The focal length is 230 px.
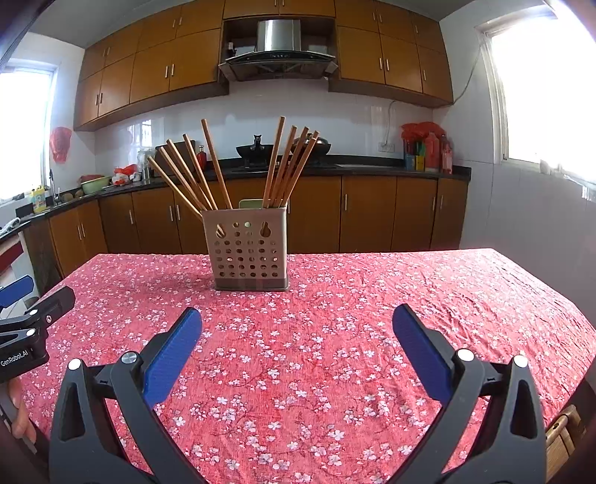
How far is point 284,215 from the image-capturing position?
1.094 ft

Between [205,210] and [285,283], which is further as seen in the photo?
[285,283]

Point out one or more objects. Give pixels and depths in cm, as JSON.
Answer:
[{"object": "tablecloth", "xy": [335, 354], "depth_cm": 24.6}]

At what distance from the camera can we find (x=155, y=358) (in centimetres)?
6.5

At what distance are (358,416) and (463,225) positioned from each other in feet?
6.72

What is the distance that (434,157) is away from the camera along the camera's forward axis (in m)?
1.60

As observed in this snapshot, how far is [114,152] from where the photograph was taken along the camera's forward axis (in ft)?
5.55

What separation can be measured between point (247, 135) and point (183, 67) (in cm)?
84.1

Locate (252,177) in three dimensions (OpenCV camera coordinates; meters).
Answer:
(-0.285, -0.410, 1.396)

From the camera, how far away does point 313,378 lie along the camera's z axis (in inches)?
8.41

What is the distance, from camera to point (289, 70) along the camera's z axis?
1476mm

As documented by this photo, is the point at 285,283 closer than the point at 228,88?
Yes

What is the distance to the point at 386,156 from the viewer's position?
1949mm

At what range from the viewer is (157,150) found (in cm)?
170.4

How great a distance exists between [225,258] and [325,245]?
1.28 meters

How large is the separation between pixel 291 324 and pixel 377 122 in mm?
2097

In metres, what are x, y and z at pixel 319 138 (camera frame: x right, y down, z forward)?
(0.161, -0.749, 1.550)

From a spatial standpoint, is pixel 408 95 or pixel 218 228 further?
pixel 408 95
